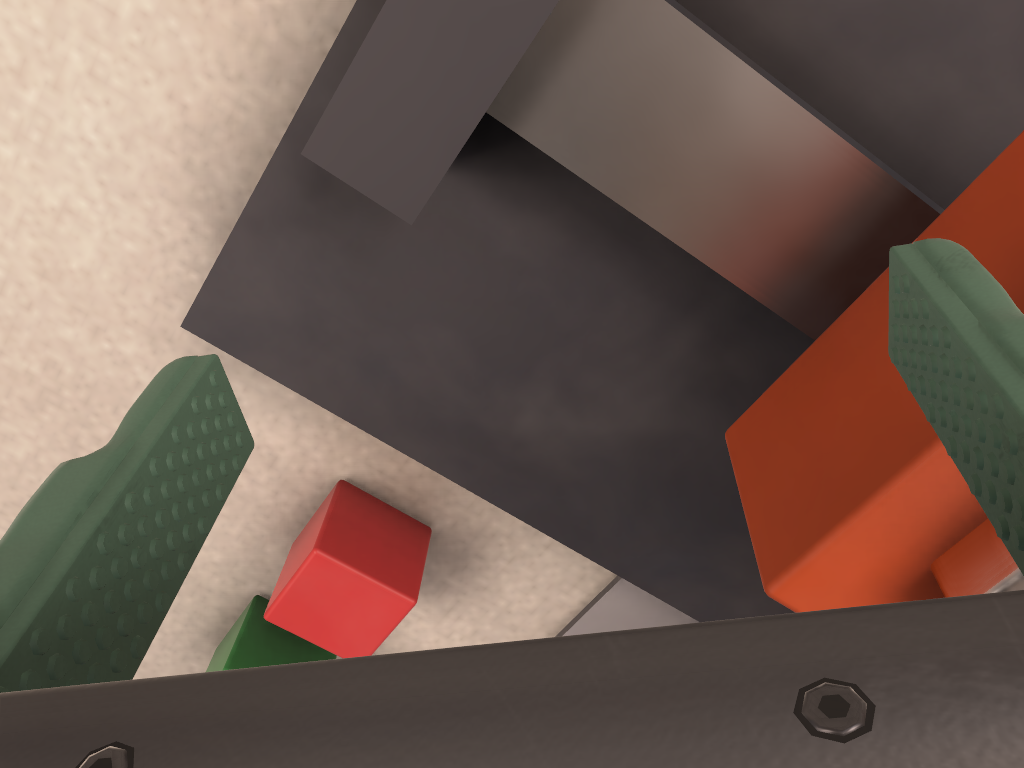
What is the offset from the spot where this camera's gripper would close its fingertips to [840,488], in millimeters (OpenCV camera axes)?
(60, 26, 27)

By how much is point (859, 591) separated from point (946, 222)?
8.2 centimetres

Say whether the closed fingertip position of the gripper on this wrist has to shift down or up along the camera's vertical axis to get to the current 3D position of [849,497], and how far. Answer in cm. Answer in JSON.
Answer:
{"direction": "down", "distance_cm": 2.7}

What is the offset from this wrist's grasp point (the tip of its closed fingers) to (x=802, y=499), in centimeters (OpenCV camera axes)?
(5.5, 2.9, 3.6)

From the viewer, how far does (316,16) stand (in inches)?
10.97

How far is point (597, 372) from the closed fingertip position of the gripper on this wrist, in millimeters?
133

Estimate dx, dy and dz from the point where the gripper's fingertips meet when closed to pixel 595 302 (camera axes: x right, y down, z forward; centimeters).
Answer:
(2.0, -1.9, 11.9)

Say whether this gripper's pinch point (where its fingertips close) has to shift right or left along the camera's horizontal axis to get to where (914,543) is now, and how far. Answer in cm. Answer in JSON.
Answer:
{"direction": "right", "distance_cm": 7.2}

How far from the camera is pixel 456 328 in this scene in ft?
0.916

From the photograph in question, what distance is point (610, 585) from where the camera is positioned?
388mm

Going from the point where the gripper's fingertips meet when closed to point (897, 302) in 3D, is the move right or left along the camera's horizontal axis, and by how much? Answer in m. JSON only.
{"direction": "right", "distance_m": 0.054}

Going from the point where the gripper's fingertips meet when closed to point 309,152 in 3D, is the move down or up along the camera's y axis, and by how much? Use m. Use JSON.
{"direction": "up", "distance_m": 0.048}

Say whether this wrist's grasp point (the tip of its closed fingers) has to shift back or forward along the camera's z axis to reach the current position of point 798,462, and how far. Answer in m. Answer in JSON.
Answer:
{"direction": "forward", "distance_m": 0.045}

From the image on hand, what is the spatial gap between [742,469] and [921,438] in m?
0.054

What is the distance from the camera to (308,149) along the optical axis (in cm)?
20.8

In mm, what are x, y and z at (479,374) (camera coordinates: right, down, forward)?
(-10, -3, 287)

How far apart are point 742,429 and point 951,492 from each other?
0.209 ft

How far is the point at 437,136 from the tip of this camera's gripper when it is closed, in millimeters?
76

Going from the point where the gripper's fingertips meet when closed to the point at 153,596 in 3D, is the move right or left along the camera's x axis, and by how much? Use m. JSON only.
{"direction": "left", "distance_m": 0.056}

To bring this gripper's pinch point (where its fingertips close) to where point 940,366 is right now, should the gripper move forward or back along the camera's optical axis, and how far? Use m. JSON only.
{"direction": "back", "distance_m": 0.032}
